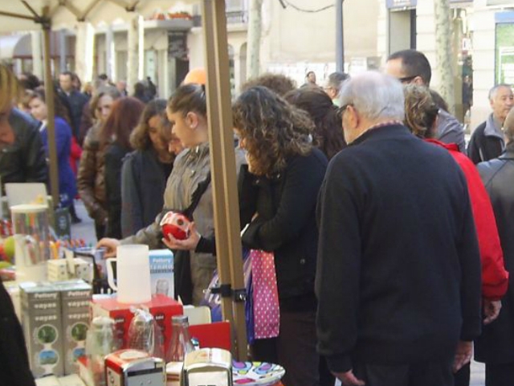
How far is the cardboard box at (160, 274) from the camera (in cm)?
606.3
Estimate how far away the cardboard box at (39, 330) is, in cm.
552.2
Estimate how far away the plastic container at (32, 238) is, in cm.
701.7
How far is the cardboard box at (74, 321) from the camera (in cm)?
560.1
